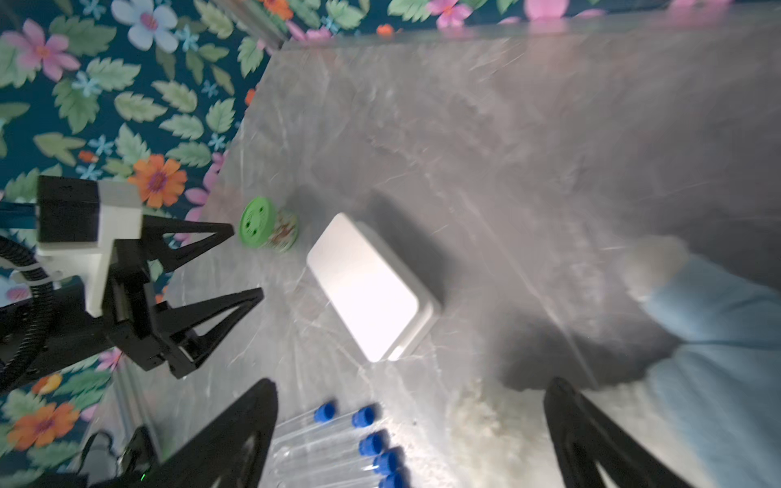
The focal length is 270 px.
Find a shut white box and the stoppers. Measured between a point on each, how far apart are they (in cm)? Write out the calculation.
Shut white box: pixel (367, 287), depth ≈ 25.4 cm
Stoppers: pixel (365, 416), depth ≈ 27.0 cm
Difference in the image plane ≈ 12.2 cm
Depth difference = 27.0 − 25.4 = 1.6 cm
Distance = √(difference in the image plane² + depth difference²) = √(12.2² + 1.6²) = 12.3 cm
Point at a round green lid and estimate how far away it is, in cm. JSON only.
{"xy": [255, 222], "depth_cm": 38.2}
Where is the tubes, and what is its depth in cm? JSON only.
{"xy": [312, 447], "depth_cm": 30.3}
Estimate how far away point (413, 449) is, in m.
0.250
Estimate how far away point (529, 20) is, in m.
0.303
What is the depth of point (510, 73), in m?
0.299
